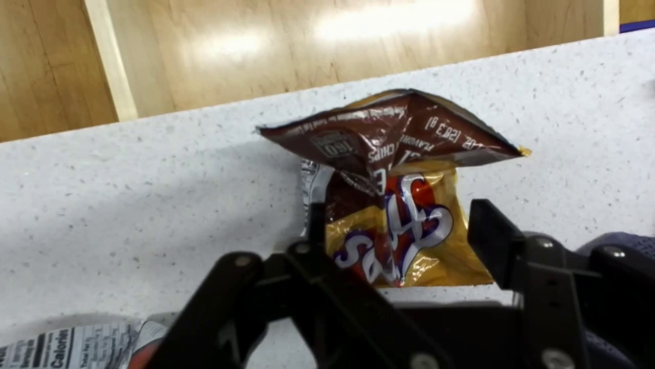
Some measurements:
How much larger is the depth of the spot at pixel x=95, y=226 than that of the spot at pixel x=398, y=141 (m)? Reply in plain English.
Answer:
Just about 0.048 m.
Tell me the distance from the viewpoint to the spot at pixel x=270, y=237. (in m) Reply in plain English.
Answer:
That's 0.209 m.
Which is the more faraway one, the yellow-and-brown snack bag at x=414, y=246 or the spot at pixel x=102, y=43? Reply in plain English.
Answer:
Farther: the spot at pixel x=102, y=43
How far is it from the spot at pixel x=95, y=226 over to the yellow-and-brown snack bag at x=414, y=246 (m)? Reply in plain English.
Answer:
Around 0.164 m, point to point.
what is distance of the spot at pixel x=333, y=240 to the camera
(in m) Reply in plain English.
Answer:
Estimated at 0.177 m.
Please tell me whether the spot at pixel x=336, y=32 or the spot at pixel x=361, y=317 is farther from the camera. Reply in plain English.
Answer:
Probably the spot at pixel x=336, y=32.
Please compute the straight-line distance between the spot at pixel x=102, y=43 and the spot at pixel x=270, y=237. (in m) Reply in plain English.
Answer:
Approximately 0.179 m.
